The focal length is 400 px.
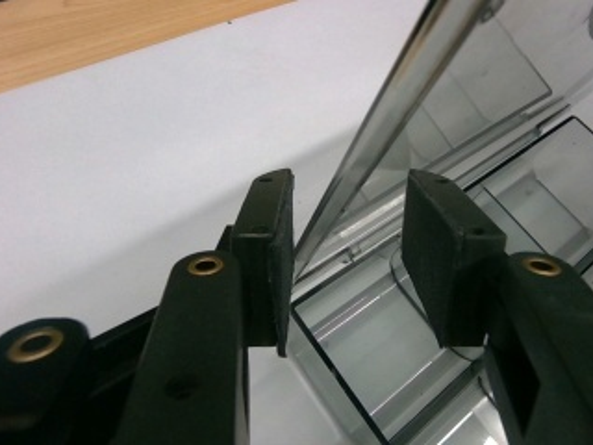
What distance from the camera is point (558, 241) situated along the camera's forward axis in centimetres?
21.4

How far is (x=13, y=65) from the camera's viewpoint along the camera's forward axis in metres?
0.254

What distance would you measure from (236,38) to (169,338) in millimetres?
239

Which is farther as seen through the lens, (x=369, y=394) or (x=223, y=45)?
(x=223, y=45)

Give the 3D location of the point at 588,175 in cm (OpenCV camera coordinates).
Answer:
(15.9, -2.6, 20.8)

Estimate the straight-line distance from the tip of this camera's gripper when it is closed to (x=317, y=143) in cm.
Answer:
12.7

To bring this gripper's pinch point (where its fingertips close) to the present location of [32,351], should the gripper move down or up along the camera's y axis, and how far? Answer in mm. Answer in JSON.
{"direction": "down", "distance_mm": 18}

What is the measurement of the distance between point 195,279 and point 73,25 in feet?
0.905

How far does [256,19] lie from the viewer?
27.0 cm

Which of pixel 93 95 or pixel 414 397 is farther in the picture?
pixel 93 95

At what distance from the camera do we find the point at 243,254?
85mm

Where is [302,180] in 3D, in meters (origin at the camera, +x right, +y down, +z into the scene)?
(0.004, -0.022, 0.216)

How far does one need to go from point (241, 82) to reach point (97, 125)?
0.083m

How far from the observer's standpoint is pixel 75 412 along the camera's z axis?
63 millimetres

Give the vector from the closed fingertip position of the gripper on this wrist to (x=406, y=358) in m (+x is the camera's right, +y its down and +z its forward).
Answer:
(0.033, 0.059, 0.066)

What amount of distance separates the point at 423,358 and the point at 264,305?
4.61 inches

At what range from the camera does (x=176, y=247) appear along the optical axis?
0.630 ft

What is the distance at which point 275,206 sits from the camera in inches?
3.75

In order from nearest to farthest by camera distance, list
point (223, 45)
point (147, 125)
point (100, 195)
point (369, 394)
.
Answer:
point (369, 394)
point (100, 195)
point (147, 125)
point (223, 45)

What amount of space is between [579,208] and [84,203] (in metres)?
0.263

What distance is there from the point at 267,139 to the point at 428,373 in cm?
14.5

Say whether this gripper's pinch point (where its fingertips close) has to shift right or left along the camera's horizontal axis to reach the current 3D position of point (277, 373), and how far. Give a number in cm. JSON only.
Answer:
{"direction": "left", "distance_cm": 2.5}

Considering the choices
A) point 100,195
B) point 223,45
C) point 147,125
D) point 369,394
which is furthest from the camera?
point 223,45

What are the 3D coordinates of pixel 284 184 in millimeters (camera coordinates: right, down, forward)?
(-3, -10, 105)

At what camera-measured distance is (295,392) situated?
168 millimetres

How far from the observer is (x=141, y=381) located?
57 millimetres
